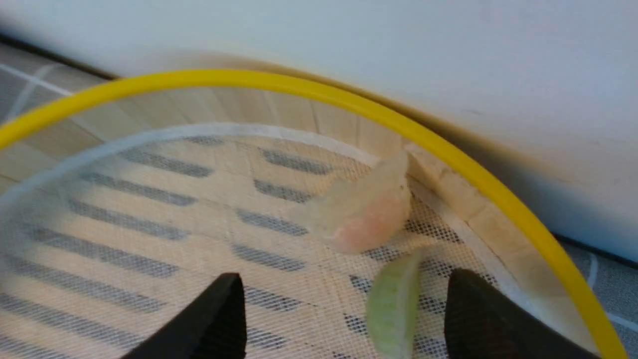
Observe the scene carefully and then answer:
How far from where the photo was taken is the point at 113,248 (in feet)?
0.593

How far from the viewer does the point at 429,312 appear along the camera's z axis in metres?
0.168

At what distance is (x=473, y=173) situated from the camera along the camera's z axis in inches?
5.70

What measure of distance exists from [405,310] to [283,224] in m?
0.057

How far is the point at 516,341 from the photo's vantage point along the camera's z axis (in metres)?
0.080

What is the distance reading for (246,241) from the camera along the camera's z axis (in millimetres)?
180

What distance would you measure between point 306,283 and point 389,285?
0.032m

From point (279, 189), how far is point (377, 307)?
60 millimetres

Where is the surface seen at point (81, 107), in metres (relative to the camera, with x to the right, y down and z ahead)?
(-0.090, -0.029, 0.166)

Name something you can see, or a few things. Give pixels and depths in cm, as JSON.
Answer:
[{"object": "green dumpling", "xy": [394, 303], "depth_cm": 16.4}]

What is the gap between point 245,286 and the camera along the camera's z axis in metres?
0.175

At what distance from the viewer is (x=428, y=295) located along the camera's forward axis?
0.170m

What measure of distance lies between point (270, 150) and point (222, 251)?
0.150 feet

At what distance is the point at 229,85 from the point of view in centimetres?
16.4

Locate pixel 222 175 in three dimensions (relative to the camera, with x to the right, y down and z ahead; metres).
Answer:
(-0.044, -0.005, 0.186)
